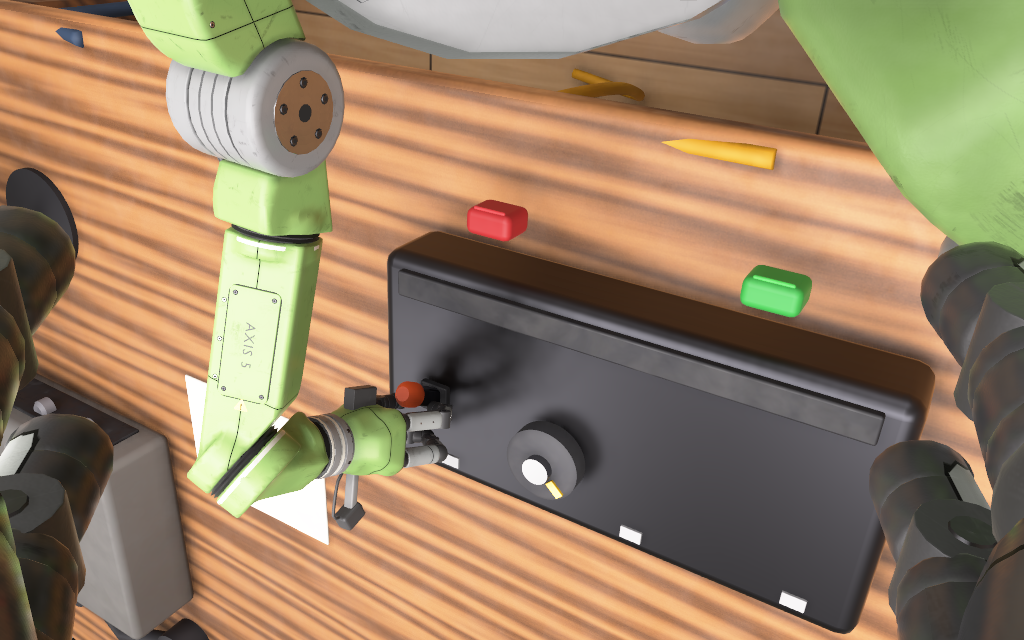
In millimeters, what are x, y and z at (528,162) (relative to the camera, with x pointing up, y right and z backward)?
(169, 18, -877)

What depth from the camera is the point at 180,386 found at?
1389mm

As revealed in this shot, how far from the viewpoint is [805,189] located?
2.426 feet

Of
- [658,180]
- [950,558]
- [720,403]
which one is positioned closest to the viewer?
[950,558]

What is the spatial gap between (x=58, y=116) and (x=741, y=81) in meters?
1.16

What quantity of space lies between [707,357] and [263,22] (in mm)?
459

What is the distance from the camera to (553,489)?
2.802 ft

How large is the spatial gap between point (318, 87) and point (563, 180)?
34.0 cm

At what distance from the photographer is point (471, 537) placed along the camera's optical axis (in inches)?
45.25

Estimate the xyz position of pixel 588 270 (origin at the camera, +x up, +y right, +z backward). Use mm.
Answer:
(54, 83, -889)

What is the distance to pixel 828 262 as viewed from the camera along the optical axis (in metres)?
0.75

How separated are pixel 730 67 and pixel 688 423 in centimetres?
94.7

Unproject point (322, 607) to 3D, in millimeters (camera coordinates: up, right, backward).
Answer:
(-499, -329, -1417)

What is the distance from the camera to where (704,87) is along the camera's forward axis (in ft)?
5.05

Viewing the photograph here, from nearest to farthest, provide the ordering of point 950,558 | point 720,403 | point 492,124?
point 950,558 < point 720,403 < point 492,124

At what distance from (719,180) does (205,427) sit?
20.18 inches

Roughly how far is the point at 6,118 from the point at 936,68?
1.55 meters

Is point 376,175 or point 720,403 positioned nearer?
point 720,403

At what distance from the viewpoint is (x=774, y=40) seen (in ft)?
4.75

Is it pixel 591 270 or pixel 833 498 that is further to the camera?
pixel 591 270

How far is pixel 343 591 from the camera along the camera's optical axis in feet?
4.48

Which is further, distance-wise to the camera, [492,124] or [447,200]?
[447,200]

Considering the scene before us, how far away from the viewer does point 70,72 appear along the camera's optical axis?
48.24 inches
